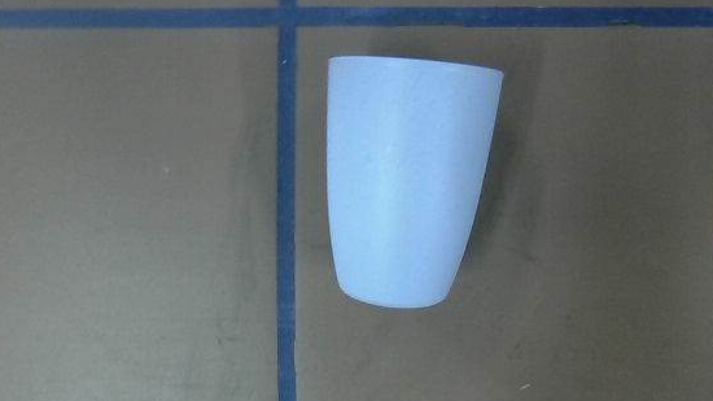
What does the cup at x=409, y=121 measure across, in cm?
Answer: I'd estimate 6.8 cm.
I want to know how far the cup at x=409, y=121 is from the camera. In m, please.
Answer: Roughly 0.246 m.
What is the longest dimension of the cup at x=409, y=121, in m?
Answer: 0.106 m.
